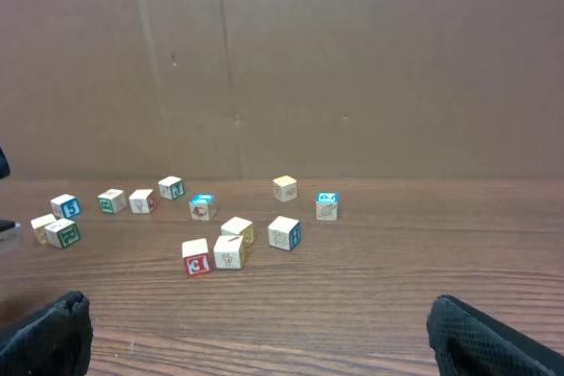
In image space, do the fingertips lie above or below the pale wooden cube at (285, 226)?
below
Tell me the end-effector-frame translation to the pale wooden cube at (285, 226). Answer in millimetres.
right by 21 millimetres; down by 154 millimetres; forward by 302 millimetres
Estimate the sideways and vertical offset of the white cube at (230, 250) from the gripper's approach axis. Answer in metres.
left by 0.045 metres; down by 0.160 metres
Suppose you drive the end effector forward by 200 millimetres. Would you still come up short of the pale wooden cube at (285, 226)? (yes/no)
yes
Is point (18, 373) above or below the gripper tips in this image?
below
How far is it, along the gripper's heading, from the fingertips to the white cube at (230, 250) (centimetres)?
25.7 centimetres
